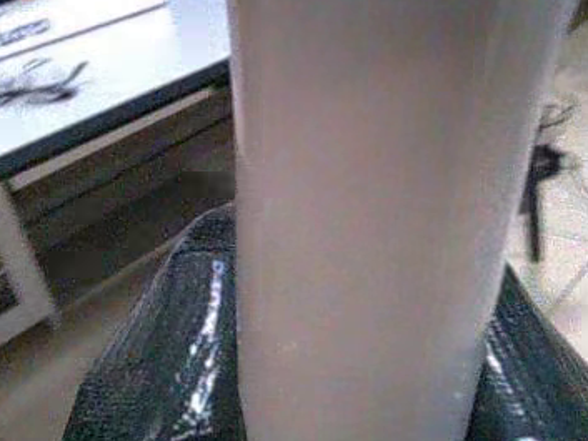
Question: Is the spot at pixel 184,298 nearer to the camera than the spot at pixel 74,10, or the other way round?
Answer: The spot at pixel 184,298

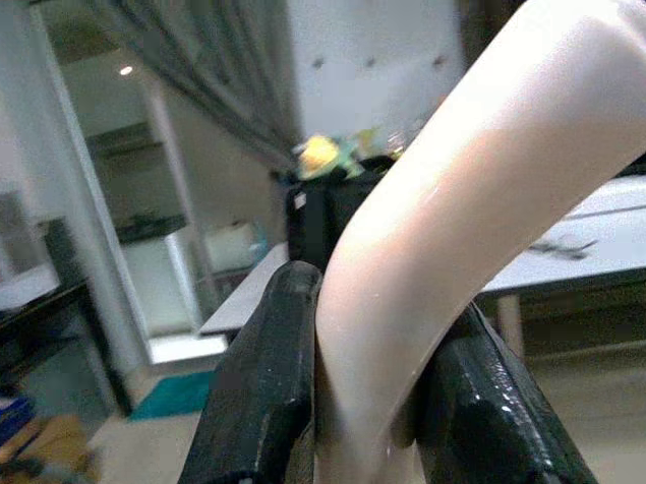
Question: Is the spot at pixel 338,169 nearer to the camera than the spot at pixel 418,357, or the other way round?
Answer: The spot at pixel 418,357

